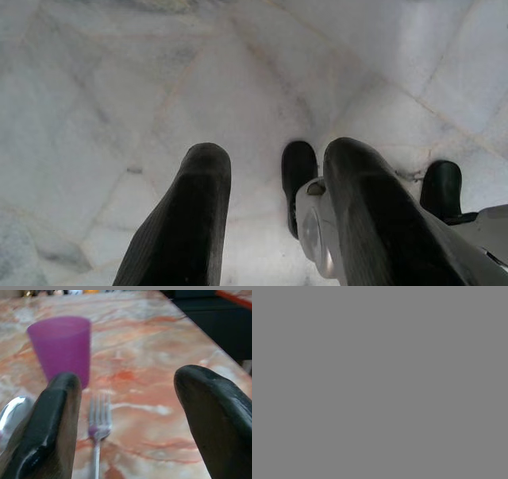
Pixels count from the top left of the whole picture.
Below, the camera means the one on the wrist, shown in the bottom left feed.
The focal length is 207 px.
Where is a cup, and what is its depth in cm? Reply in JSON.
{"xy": [61, 347], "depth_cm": 21.4}
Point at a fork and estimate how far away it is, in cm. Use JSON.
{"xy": [97, 441], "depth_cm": 19.6}
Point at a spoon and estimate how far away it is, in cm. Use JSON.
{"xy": [12, 420], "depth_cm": 20.6}
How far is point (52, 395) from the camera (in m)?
0.07
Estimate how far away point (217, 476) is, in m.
0.07
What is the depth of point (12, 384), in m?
0.29
